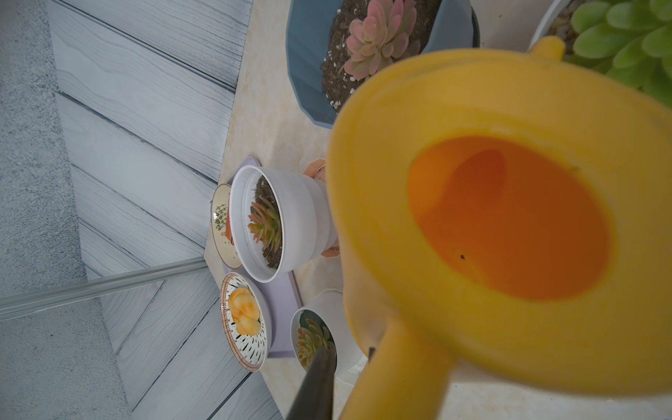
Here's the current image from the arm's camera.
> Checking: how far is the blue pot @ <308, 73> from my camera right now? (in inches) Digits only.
8.4
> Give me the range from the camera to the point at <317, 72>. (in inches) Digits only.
8.7
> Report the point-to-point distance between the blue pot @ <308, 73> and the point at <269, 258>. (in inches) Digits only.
8.4
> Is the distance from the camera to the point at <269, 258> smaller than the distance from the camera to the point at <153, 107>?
yes
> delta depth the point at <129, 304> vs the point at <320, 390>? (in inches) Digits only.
20.6
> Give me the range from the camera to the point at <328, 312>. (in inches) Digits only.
11.5
